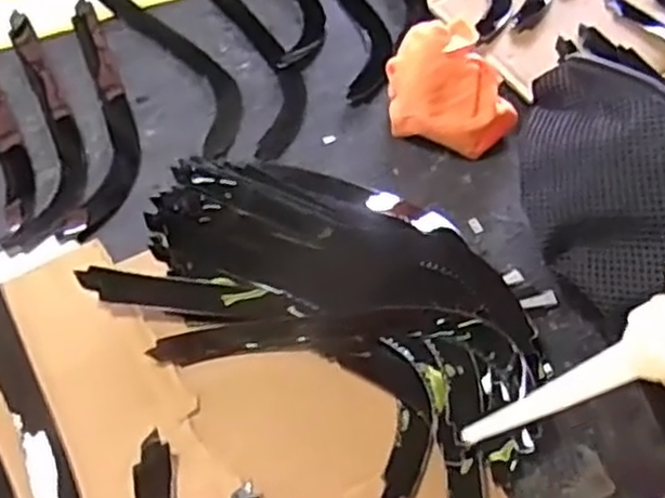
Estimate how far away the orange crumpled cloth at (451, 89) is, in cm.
49.2
